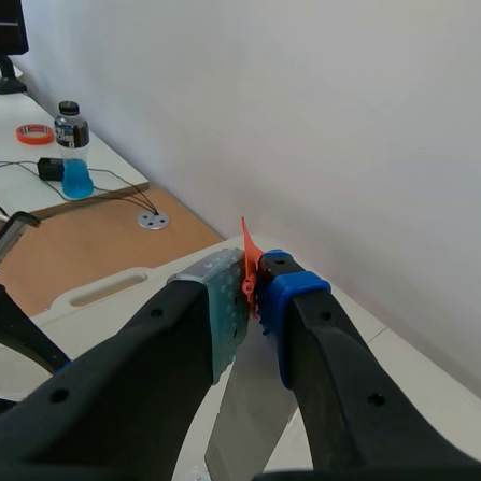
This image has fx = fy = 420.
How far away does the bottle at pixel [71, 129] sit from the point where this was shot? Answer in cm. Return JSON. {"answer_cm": 89.1}
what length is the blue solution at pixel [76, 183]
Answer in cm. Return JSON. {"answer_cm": 9.1}
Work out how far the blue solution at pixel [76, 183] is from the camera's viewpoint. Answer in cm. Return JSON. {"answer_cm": 98.8}
